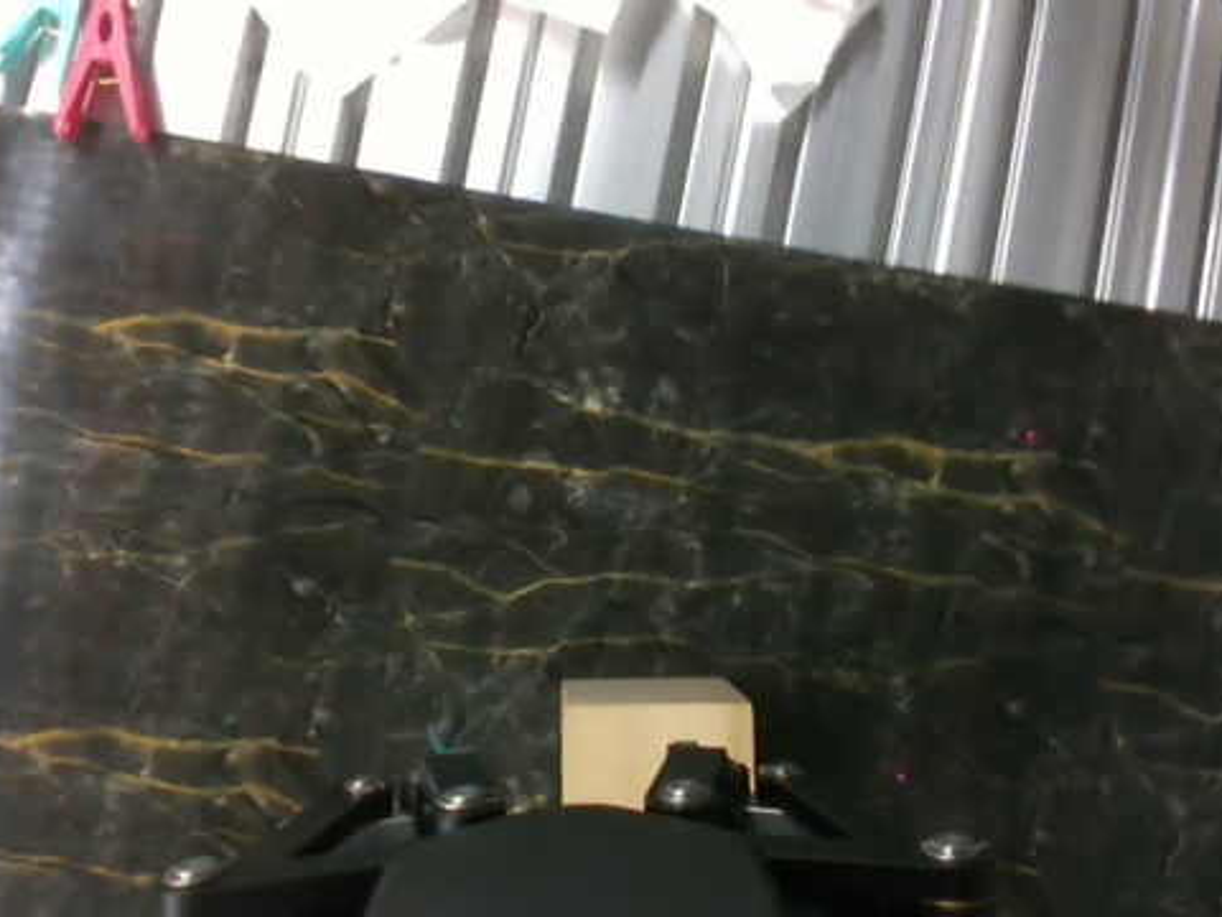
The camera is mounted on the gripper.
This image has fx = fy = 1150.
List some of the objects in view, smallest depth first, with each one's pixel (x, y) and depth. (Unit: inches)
light wooden block: [614, 734]; 13.5 in
red clothespin: [108, 36]; 16.0 in

